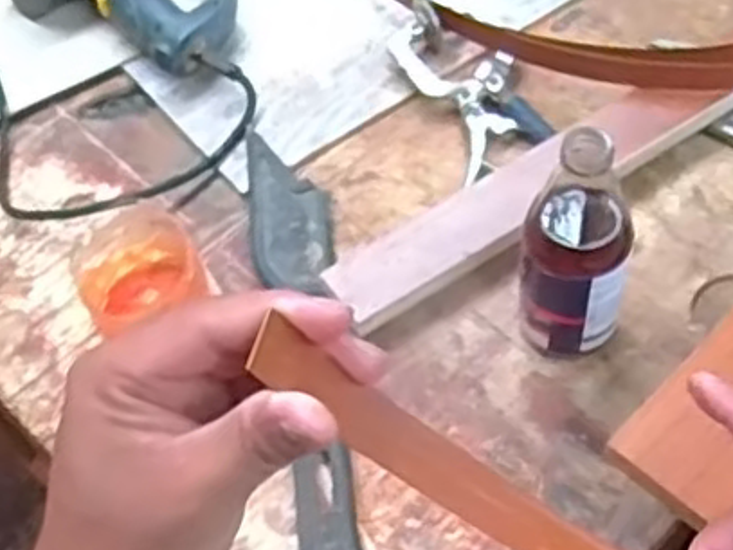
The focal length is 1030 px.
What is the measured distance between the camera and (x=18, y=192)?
76.4 cm

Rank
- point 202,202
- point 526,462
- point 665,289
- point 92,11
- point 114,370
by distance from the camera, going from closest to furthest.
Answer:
point 114,370 < point 526,462 < point 665,289 < point 202,202 < point 92,11

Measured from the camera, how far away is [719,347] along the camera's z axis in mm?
545

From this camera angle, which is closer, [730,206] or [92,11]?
[730,206]

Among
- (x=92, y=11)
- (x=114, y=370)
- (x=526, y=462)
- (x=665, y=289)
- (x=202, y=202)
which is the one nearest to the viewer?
(x=114, y=370)

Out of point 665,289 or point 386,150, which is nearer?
point 665,289

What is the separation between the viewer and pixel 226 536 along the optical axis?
32.2cm

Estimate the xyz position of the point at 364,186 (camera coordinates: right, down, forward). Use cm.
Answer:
(-0.1, -6.2, 73.6)

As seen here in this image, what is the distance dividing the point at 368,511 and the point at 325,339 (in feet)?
1.00

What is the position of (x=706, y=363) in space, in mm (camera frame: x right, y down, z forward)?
(181, 47, 539)

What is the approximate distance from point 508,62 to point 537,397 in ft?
0.91

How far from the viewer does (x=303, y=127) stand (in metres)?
0.77

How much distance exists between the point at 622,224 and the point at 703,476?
0.14 metres

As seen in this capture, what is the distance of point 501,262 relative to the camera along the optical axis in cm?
68.0

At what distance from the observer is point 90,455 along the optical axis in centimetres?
31.6

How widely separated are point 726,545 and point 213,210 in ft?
1.50

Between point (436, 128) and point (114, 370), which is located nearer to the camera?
point (114, 370)

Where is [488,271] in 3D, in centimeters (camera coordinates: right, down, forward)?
(8.1, -0.2, 68.0)

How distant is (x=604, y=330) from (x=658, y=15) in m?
0.33

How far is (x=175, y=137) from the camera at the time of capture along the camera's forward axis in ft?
2.56

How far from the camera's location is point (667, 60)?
0.75m

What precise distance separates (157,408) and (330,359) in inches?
2.19

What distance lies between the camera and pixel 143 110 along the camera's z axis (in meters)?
0.80
